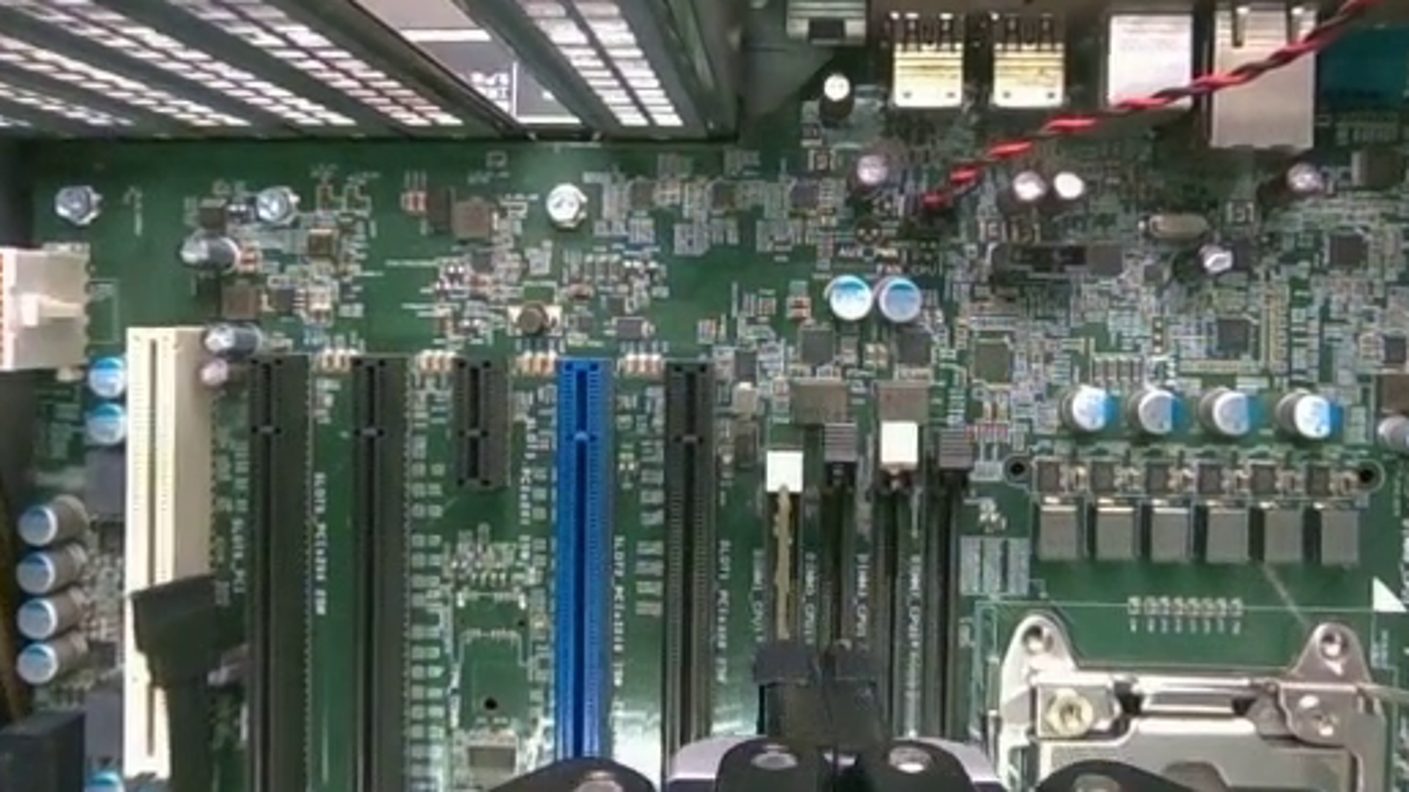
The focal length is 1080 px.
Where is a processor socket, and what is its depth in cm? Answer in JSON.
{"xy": [1183, 714], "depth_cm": 20.3}
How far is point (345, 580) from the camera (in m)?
0.21
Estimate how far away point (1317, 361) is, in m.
0.20
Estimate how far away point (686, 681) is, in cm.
20.8
